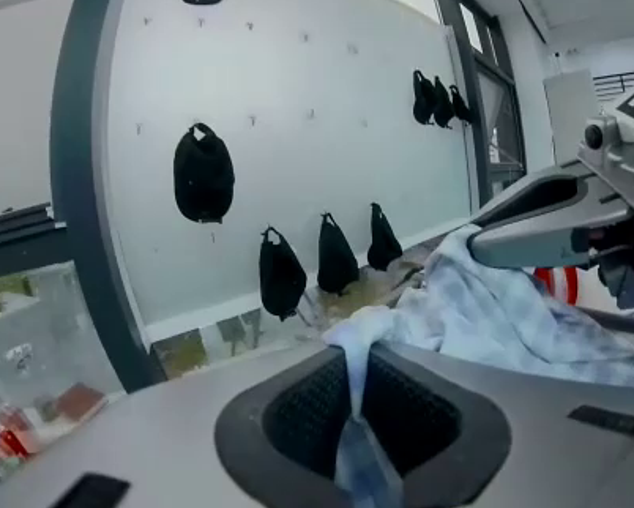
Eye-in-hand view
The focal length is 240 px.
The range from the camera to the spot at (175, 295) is 0.599 m.
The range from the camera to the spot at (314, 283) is 0.784 m.
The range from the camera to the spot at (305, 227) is 0.737 m.
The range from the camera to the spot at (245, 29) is 0.526 m.
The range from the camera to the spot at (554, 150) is 1.189 m.
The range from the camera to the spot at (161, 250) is 0.566 m.
